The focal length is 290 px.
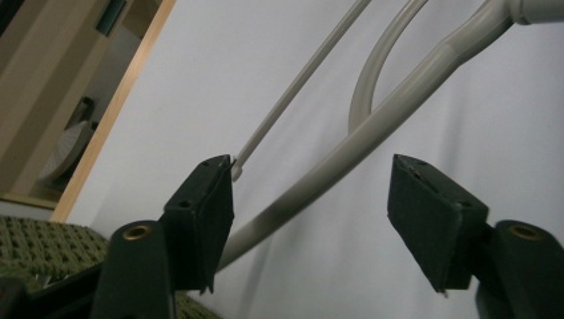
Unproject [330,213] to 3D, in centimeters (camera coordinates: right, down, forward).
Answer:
(3.5, 4.0, 21.3)

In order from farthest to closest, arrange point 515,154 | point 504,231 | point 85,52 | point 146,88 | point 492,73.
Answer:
point 85,52, point 146,88, point 492,73, point 515,154, point 504,231

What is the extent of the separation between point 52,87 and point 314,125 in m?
1.421

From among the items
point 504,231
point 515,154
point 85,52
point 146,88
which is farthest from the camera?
point 85,52

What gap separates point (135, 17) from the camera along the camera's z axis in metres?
1.779

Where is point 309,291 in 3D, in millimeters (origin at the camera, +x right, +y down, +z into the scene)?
(18, 92, 200)

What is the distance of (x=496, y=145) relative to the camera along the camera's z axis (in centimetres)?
17.6

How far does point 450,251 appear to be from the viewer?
70 mm

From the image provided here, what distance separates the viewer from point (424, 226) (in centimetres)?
8.1

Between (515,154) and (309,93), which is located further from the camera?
(309,93)

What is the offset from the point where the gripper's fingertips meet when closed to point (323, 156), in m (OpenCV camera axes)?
(0.024, -0.010, 0.120)

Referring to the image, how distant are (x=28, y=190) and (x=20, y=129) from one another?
251 millimetres

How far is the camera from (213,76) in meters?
0.347

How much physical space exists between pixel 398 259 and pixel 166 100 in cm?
33.1

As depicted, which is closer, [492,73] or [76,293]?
[76,293]

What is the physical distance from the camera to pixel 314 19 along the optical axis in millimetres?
297

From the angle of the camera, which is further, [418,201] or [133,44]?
[133,44]

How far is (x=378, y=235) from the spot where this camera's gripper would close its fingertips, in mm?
104

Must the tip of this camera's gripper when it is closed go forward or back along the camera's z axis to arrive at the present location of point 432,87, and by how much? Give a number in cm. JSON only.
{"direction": "back", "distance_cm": 2.4}

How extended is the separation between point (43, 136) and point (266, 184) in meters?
1.380

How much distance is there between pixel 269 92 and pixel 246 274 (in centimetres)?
17.1

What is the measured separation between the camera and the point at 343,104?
0.794ft

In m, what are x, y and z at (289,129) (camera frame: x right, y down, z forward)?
(0.006, -0.027, 0.261)

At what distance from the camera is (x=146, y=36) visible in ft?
1.750

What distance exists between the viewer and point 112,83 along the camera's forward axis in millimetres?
1913

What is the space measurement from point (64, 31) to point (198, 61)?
1.271 meters

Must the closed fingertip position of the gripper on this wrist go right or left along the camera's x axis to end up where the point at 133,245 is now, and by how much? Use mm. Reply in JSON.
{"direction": "left", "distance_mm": 42}
